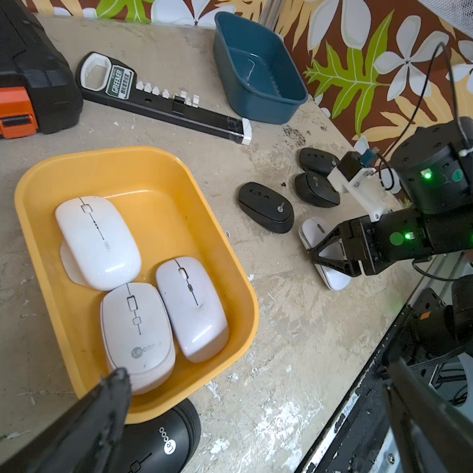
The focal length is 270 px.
the black mice located at (315, 191) real width (meters):
0.06
the white mouse located at (99, 253) camera depth (meters):
0.27
the white mouse located at (99, 253) measured length (meters):
0.11
the black mice located at (315, 191) length estimate (meters):
0.09
farther item, the yellow bin vs the white mice located at (136, 330):
yellow bin
